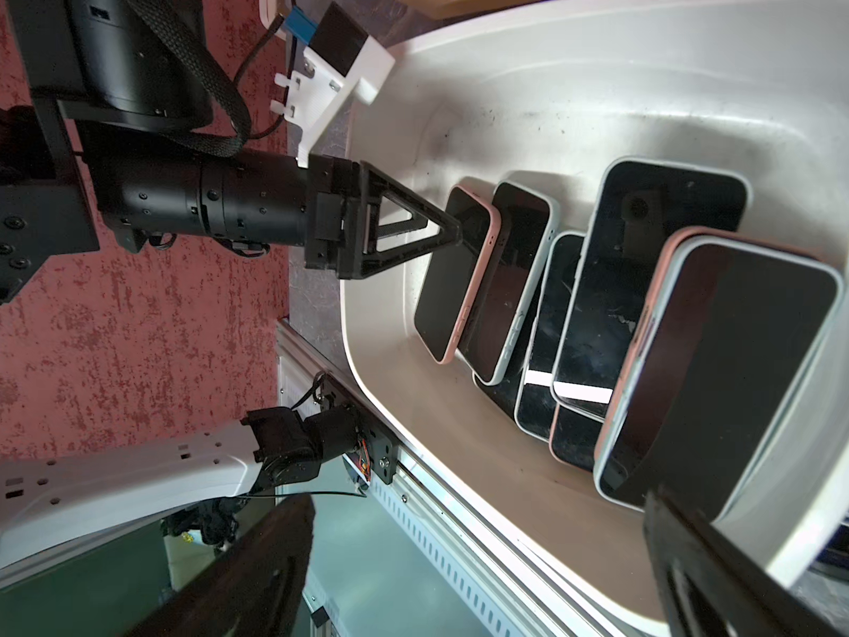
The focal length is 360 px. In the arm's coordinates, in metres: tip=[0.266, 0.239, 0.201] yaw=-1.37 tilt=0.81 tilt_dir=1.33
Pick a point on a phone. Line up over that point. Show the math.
Phone: at (513, 275)
Spot straight below the gripper: (657, 380)
Offset right in the picture ≈ -0.116 m
Offset up in the picture ≈ 0.050 m
Picture right, in the arm's axes = (cos(yaw), sin(yaw)) = (cos(-1.37), sin(-1.37)) = (0.199, -0.980)
Picture up, in the arm's axes = (-sin(yaw), cos(yaw)) = (0.980, 0.199)
Move = offset right * picture right + offset up * picture up = -0.116 * (0.199, -0.980) + 0.050 * (0.980, 0.199) = (0.026, 0.124) m
New position = tip + move = (0.266, 0.239) + (0.026, 0.124) = (0.292, 0.363) m
Length of the move = sqrt(0.026^2 + 0.124^2) = 0.127 m
Lined up already (within 0.02 m)? 0.127 >= 0.02, so no
